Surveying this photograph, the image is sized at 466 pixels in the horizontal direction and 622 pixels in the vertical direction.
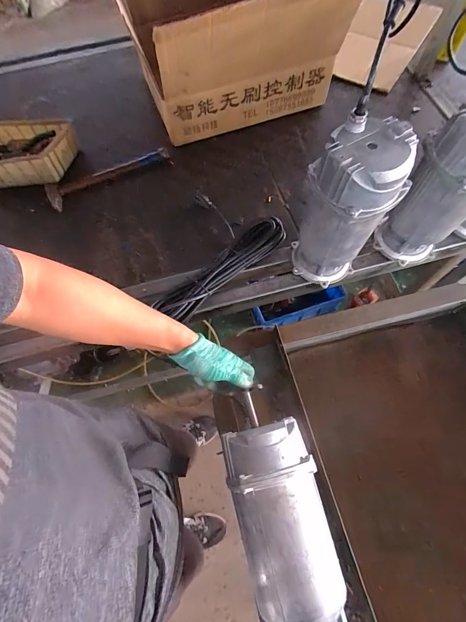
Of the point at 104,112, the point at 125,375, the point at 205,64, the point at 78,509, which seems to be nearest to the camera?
the point at 78,509

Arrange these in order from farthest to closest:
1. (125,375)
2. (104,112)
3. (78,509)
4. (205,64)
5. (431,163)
(125,375)
(104,112)
(205,64)
(431,163)
(78,509)

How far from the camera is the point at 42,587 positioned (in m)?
0.21

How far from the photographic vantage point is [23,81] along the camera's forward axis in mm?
993

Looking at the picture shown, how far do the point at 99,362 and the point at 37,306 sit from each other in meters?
1.11

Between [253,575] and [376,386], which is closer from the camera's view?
[253,575]

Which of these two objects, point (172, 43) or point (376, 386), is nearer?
point (172, 43)

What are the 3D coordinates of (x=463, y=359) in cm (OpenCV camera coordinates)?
(47.9, 10.1, 66.6)

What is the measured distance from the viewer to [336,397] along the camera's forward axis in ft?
2.45

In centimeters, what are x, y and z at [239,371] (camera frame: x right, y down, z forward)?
(1.0, 9.8, 51.0)

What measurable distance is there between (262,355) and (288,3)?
0.69 meters

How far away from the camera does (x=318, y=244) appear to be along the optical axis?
22.54 inches

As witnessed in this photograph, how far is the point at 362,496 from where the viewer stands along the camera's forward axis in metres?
0.67

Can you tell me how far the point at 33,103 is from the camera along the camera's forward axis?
3.361 feet

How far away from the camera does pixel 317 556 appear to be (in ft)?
1.32

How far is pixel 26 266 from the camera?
0.37 meters

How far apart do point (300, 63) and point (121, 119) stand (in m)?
0.54

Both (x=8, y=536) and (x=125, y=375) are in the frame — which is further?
(x=125, y=375)

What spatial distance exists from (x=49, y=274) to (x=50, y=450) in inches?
8.42

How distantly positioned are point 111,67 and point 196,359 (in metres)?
1.05

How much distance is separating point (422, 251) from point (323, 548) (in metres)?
0.59

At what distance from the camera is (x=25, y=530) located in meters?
0.20

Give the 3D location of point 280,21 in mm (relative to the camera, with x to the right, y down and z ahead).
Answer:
(97, -594, 653)
